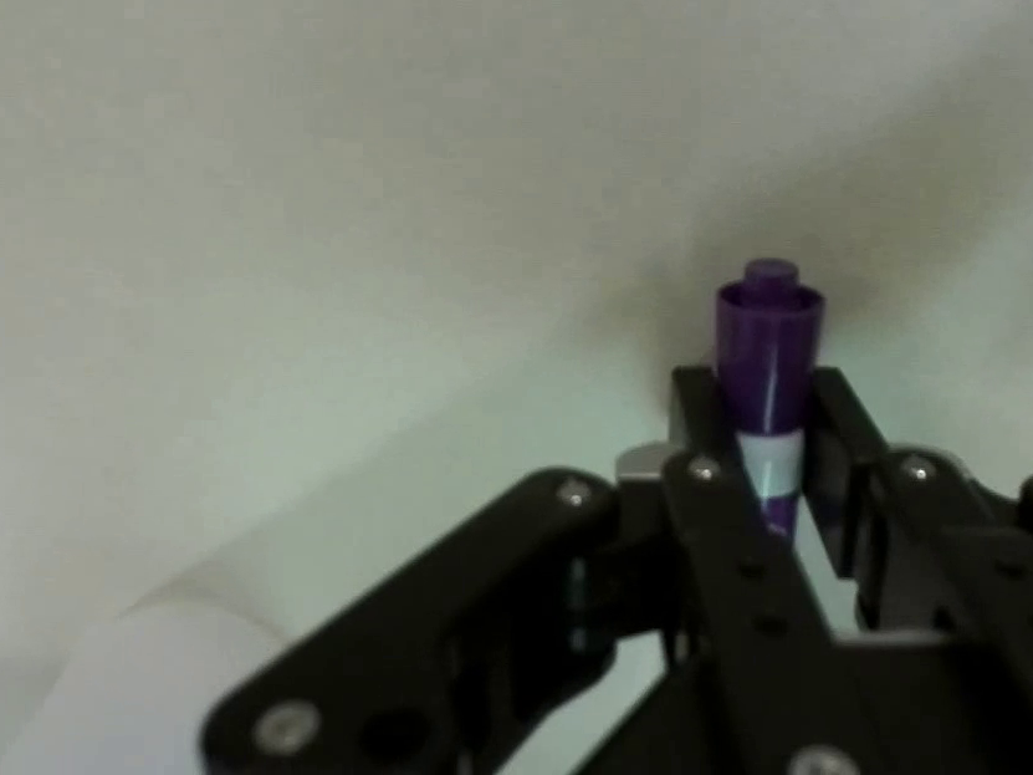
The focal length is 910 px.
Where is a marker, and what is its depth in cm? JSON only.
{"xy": [766, 306], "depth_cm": 15.6}
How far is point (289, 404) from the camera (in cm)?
18.1
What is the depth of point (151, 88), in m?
0.157
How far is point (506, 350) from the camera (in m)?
0.178
